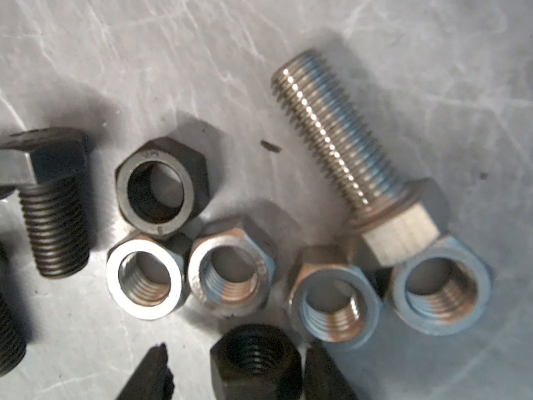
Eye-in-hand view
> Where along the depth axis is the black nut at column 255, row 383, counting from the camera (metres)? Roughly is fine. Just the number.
0.09
